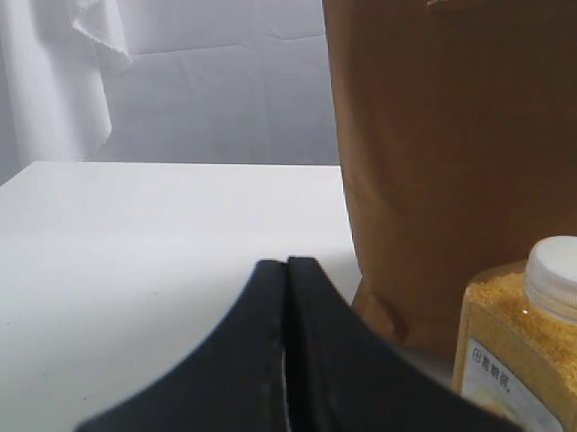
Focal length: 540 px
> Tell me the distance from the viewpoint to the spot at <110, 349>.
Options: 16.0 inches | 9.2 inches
16.0 inches
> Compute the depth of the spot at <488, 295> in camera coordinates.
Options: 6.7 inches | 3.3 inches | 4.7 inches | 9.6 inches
9.6 inches
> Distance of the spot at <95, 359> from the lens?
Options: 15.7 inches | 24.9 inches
15.7 inches
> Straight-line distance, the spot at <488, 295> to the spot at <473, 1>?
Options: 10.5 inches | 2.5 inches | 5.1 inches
5.1 inches
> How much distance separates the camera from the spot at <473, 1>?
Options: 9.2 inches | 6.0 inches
9.2 inches
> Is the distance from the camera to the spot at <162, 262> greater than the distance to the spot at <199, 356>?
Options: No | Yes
Yes
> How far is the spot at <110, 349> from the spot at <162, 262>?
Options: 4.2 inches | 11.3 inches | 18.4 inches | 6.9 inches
4.2 inches
